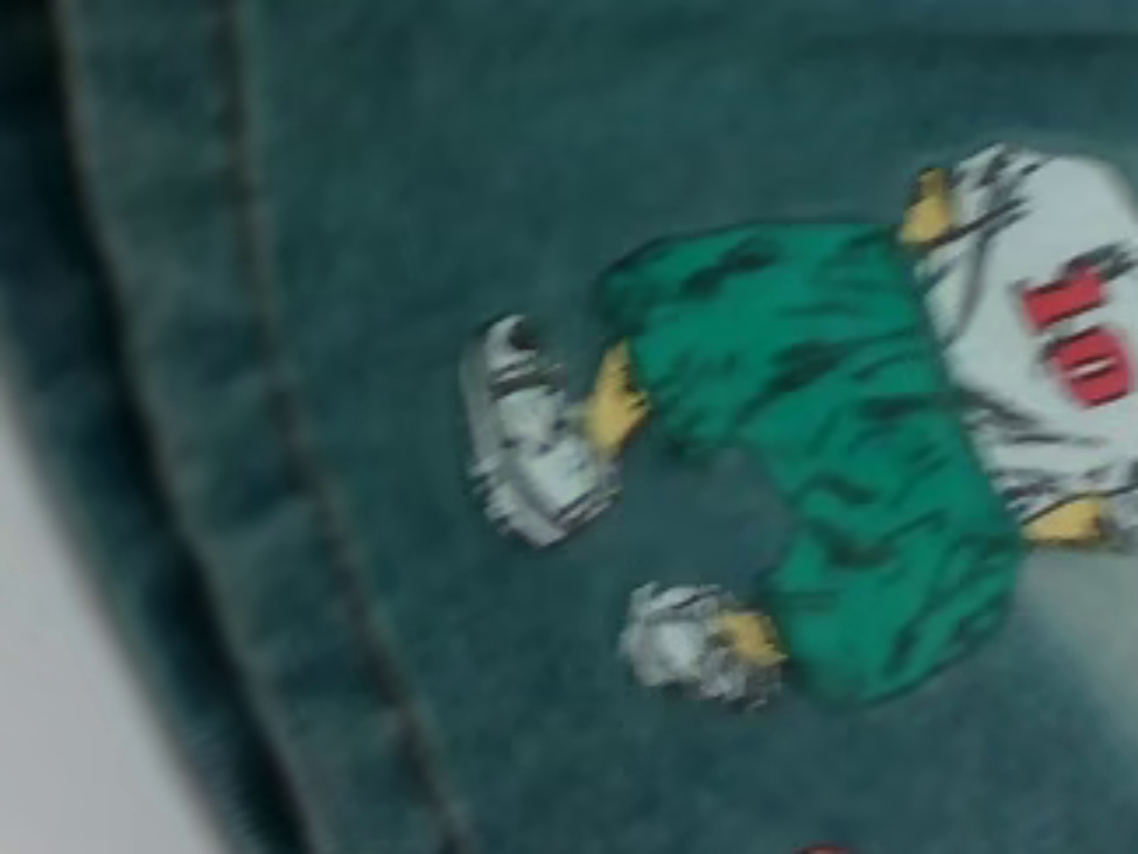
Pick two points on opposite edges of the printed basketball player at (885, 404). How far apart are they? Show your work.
Actual size ≈ 5.5 cm
Opposite edges: (798, 224), (994, 627)
Apparent size = √((994 − 798)² + (627 − 224)²) = 448 px
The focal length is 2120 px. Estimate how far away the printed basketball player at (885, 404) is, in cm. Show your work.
Distance = focal length × actual size ÷ apparent size = 2120 × 5.5 ÷ 448 = 26.0 cm
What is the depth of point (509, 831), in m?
0.20
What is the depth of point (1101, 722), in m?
0.27
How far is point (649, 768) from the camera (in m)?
0.22
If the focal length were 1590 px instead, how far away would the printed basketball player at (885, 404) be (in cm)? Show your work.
Distance = focal length × actual size ÷ apparent size = 1590 × 5.5 ÷ 448 = 19.5 cm
